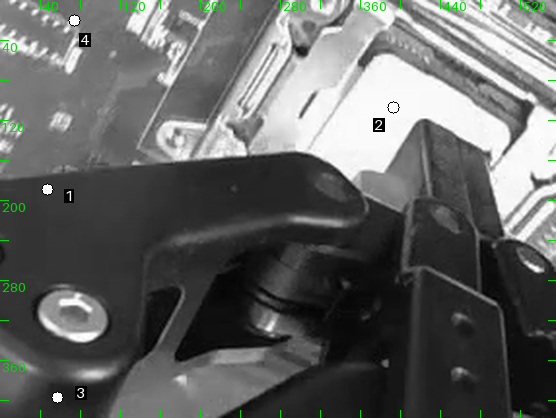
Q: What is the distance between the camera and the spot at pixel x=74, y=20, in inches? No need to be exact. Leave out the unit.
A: 7
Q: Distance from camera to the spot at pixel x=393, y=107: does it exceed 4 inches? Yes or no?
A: yes
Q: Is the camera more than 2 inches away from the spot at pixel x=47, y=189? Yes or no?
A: yes
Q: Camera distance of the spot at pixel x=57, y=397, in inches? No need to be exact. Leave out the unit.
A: 3
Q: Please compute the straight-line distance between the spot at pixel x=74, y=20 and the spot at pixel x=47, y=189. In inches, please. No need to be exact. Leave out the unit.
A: 4
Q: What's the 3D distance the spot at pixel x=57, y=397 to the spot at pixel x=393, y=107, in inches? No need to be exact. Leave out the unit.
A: 5
